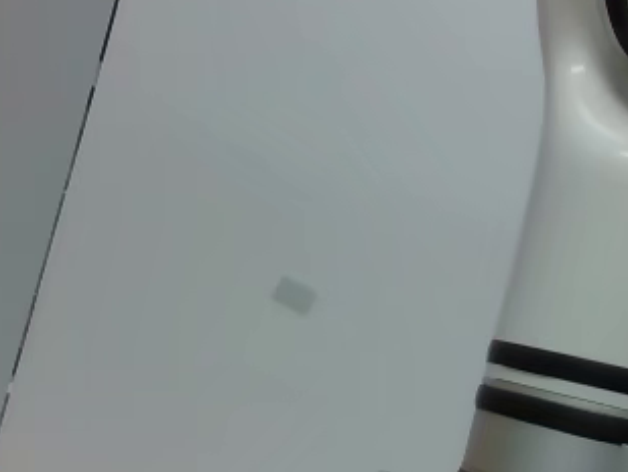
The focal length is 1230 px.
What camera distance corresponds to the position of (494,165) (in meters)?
0.90

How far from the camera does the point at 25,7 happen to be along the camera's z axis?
2.749ft

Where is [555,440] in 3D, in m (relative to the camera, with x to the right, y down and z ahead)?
(0.065, 0.055, 0.340)

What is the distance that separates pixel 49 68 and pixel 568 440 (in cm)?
63.0

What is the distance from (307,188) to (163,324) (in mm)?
148

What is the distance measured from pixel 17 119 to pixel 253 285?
210 millimetres

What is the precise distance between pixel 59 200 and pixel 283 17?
0.717ft

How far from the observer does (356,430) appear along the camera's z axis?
89.1 cm

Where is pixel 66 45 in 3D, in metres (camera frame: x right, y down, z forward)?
(-0.180, -0.139, 0.902)

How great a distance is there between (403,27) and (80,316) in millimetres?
321

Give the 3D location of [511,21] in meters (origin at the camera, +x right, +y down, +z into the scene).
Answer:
(0.137, -0.150, 0.911)

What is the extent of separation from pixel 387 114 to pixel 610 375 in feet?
1.94

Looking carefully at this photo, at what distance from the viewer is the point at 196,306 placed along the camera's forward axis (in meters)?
0.92

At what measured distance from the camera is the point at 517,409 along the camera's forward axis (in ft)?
1.14

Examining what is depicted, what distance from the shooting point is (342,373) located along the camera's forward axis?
0.90 meters

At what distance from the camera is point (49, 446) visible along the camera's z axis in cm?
92.8

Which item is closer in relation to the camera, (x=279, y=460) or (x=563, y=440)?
(x=563, y=440)

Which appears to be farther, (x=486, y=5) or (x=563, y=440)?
(x=486, y=5)

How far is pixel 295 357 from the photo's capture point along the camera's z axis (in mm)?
905

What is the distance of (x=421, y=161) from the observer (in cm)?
90.8

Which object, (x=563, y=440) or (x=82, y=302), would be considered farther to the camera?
(x=82, y=302)
